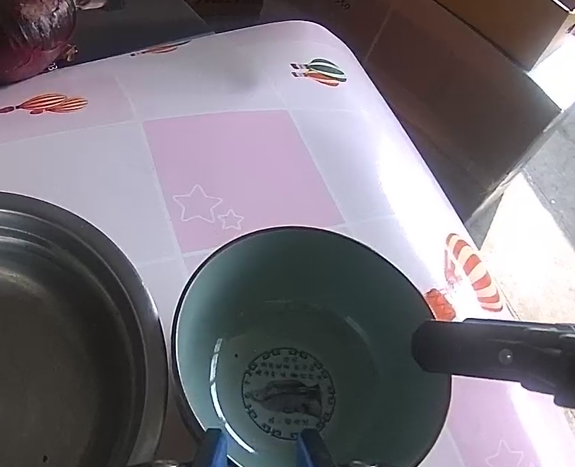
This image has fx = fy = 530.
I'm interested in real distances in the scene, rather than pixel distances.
Q1. Calculate the distance from the point at x=30, y=172 to the point at x=143, y=37.
A1. Straight line: 23.5 cm.

Q2. distance camera the point at x=363, y=323
A2. Its depth is about 21.8 cm.

Q3. Hey, which is nearer the camera, the point at x=554, y=433 or the point at x=326, y=310?
A3. Going with the point at x=326, y=310.

Q4. Estimate depth: the point at x=90, y=400.
A4. Its depth is about 19.8 cm.

